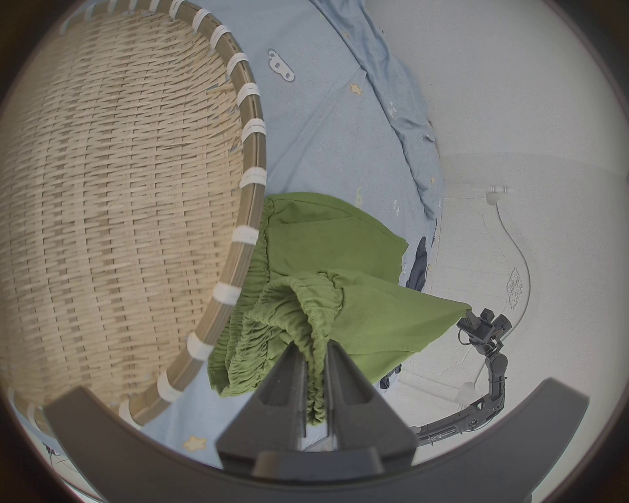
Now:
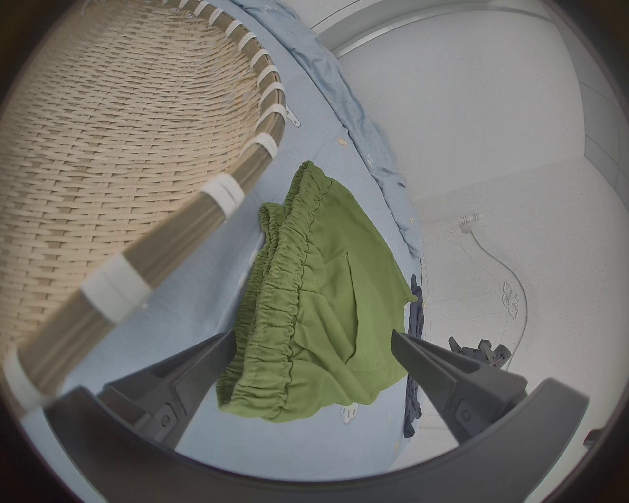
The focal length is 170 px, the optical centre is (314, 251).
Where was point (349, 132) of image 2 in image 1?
[368, 75]
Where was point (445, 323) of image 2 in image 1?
[446, 290]
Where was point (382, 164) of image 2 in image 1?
[406, 115]
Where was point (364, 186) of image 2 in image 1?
[377, 142]
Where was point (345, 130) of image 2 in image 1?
[363, 72]
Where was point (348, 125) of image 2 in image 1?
[367, 67]
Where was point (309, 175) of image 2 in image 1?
moved
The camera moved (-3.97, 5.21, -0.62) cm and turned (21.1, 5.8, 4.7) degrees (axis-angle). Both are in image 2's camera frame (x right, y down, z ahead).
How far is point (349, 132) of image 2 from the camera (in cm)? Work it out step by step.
In image 1: (368, 75)
Lens distortion: too large to triangulate
Estimated depth: about 44.1 cm
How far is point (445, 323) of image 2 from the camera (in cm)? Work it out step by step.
In image 1: (446, 290)
Lens distortion: too large to triangulate
Estimated depth: about 79.1 cm
